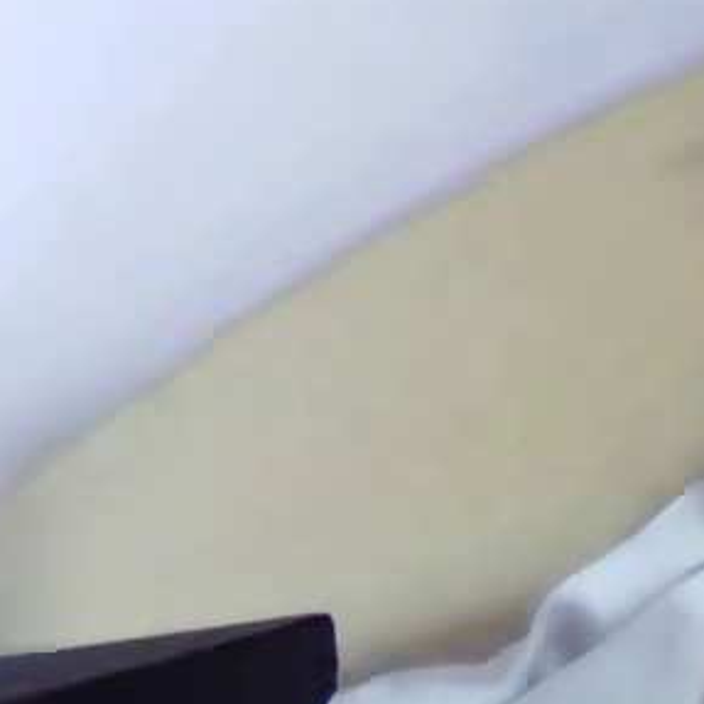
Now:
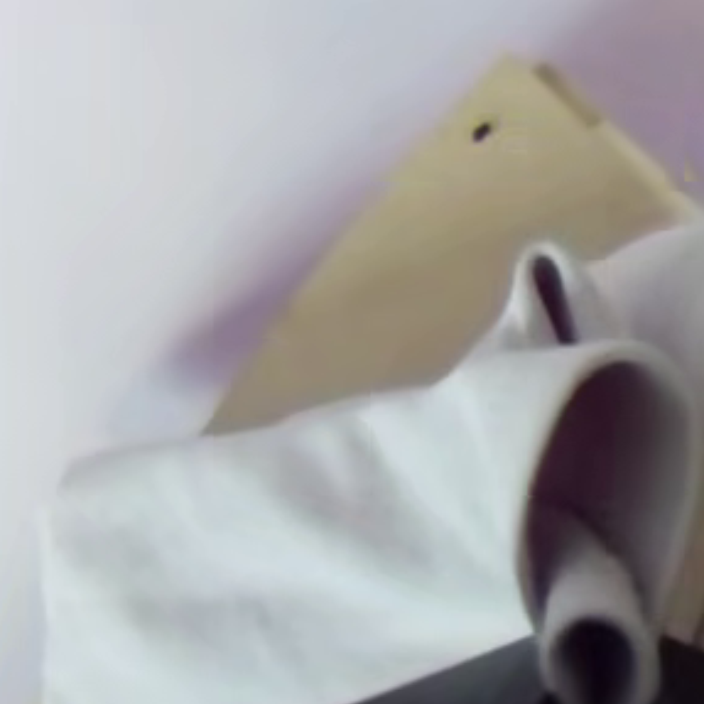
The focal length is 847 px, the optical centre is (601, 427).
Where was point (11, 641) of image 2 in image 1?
[536, 83]
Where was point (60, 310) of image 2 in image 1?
out of view
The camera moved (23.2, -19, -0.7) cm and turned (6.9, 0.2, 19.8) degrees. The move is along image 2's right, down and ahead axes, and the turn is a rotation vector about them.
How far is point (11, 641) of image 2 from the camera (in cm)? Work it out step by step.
In image 1: (536, 83)
Lens distortion: too large to triangulate
Depth ≈ 33.9 cm
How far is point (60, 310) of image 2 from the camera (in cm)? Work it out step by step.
In image 1: out of view, so can't triangulate
Depth ≈ 24.4 cm
